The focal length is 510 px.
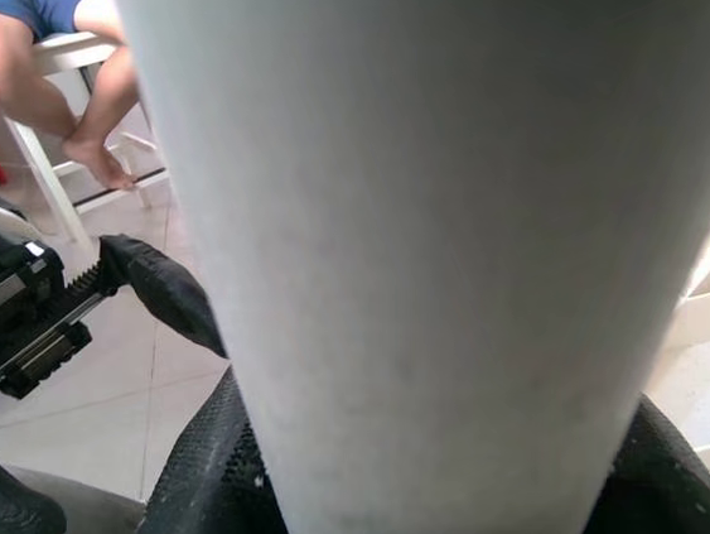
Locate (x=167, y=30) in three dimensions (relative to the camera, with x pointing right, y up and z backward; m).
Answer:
(-0.016, 0.020, -0.043)

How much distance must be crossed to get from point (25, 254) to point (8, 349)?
3.7cm

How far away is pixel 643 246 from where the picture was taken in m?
0.049

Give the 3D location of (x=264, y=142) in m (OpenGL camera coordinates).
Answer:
(-0.008, 0.011, -0.045)

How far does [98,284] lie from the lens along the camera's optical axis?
0.210 meters

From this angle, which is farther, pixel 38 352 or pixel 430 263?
pixel 38 352

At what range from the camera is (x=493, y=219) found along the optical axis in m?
0.045

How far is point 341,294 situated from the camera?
0.050 m

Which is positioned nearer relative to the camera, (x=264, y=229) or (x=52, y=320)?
(x=264, y=229)

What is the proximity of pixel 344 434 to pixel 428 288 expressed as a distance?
0.021 m

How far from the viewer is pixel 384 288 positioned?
49 mm

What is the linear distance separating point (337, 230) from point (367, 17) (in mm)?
18

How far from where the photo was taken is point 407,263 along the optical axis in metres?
0.048

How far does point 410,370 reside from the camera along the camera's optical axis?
53mm

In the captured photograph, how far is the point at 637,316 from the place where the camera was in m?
0.053

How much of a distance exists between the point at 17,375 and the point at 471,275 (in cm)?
20.6

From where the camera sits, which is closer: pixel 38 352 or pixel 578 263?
pixel 578 263

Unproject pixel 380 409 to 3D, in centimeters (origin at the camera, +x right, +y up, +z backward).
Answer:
(0.3, -1.6, -5.6)

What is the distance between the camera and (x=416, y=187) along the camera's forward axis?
1.75 inches
